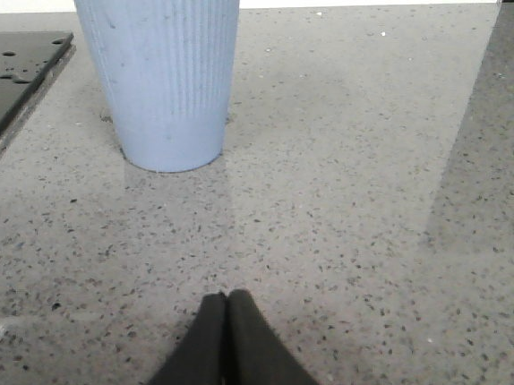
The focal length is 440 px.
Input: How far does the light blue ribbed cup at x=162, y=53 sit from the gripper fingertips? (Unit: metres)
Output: 0.121 m
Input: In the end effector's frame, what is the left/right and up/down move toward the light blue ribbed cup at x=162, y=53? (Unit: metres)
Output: 0.028 m left, 0.066 m up
